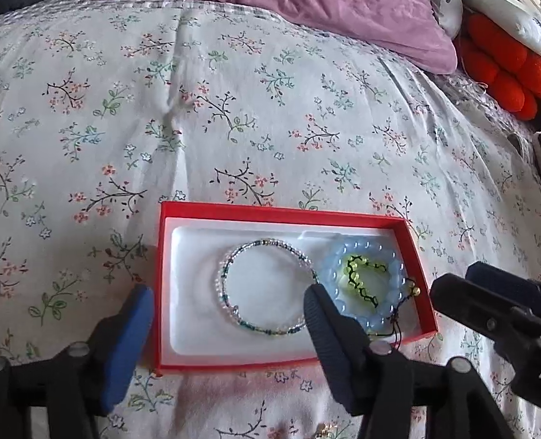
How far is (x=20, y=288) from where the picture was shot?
0.474ft

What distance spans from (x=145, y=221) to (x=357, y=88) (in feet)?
1.012

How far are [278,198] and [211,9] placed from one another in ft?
1.049

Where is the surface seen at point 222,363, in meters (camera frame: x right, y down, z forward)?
(-0.022, 0.072, 0.135)

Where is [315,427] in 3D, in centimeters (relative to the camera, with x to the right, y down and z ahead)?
(3.6, 13.9, 16.6)

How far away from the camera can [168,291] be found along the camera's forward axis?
0.148 meters

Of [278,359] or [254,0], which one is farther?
[254,0]

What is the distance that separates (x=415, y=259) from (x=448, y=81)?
1.996ft

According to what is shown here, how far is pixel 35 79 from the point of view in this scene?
0.226 meters

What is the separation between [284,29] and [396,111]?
197 mm

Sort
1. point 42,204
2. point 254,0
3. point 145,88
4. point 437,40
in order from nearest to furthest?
point 42,204 < point 145,88 < point 254,0 < point 437,40

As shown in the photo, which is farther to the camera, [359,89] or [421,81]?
[421,81]

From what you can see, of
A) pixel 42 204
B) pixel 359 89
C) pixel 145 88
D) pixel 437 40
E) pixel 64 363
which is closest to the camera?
pixel 64 363

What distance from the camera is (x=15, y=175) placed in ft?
0.595

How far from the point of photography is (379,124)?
0.349 meters

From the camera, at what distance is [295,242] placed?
196mm

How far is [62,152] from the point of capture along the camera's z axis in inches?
8.13

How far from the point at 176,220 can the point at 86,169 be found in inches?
4.19

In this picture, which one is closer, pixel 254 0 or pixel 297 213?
pixel 297 213

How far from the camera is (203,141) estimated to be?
26.0cm

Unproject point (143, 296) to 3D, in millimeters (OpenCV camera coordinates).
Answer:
(-46, 29, 101)

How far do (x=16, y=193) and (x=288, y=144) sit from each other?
0.835 ft

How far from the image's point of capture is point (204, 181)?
0.785 feet
